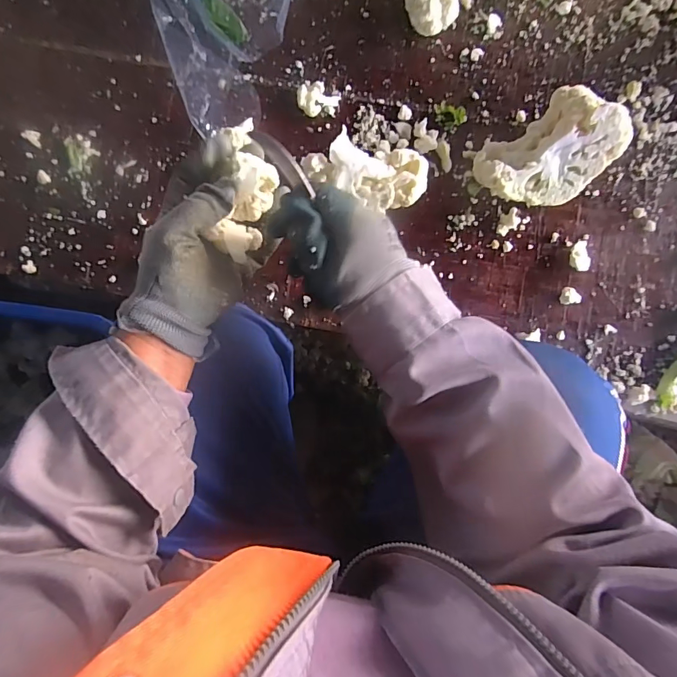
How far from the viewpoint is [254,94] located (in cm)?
47.7

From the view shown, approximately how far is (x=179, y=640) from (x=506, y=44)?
592 millimetres

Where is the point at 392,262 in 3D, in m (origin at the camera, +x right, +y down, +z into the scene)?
(0.038, -0.054, 0.305)

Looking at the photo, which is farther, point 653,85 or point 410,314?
point 653,85

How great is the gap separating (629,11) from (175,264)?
21.96 inches

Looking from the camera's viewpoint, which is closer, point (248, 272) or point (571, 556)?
point (571, 556)

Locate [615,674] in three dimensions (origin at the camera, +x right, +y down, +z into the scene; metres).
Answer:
(0.112, 0.136, 0.174)

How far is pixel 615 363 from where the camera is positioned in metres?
0.457

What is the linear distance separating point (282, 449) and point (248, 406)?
6.0 cm

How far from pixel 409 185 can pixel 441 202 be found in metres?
0.061

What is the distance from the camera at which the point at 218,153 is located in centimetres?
33.3

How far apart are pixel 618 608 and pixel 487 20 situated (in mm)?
550

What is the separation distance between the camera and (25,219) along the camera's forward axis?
48.7 centimetres

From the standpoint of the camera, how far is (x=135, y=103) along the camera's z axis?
48.6 cm

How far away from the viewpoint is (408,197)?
0.431 m

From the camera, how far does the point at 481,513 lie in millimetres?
287

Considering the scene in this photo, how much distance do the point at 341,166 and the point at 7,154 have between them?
0.391 metres

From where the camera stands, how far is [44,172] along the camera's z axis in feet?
1.595

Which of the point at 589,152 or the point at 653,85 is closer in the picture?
the point at 589,152

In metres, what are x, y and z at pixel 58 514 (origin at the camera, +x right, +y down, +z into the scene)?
(-0.179, 0.112, 0.274)

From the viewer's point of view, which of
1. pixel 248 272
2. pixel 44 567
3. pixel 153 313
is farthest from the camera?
pixel 248 272

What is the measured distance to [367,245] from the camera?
29.5cm

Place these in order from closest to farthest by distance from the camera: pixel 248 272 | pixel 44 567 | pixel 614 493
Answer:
1. pixel 44 567
2. pixel 614 493
3. pixel 248 272
